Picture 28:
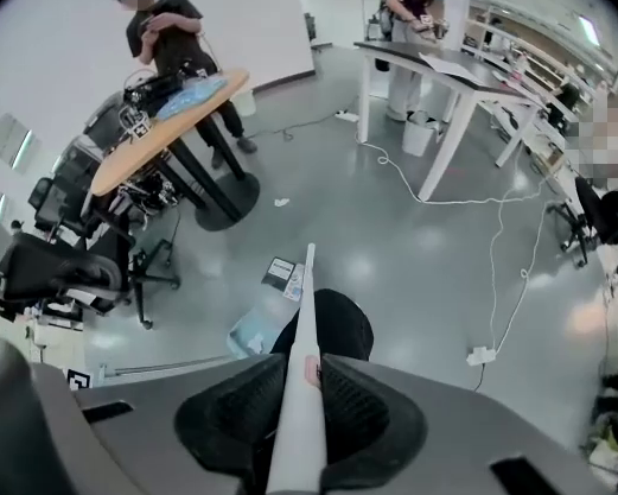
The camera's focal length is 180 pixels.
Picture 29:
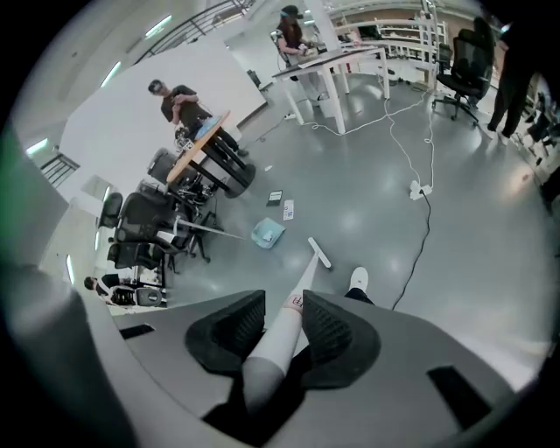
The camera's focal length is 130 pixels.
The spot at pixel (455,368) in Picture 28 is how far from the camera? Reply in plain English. The distance from the camera to the spot at pixel (455,368) in Picture 28 is 26.8 inches.
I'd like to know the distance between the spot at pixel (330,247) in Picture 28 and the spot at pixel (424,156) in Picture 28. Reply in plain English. A straight line from the spot at pixel (330,247) in Picture 28 to the spot at pixel (424,156) in Picture 28 would be 46.4 inches long.
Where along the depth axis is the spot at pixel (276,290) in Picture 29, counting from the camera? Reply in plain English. In camera coordinates, the spot at pixel (276,290) in Picture 29 has a depth of 38.4 inches.
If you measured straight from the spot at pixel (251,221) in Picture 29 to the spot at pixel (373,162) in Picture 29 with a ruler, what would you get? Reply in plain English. The straight-line distance between the spot at pixel (251,221) in Picture 29 and the spot at pixel (373,162) in Picture 29 is 51.4 inches.
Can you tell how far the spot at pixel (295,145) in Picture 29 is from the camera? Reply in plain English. The spot at pixel (295,145) in Picture 29 is at a depth of 60.3 inches.
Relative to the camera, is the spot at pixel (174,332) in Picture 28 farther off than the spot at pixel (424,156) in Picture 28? No.
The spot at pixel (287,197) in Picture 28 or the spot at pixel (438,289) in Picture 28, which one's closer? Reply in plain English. Comparing the spot at pixel (438,289) in Picture 28 and the spot at pixel (287,197) in Picture 28, the smaller distance from the camera belongs to the spot at pixel (438,289) in Picture 28.
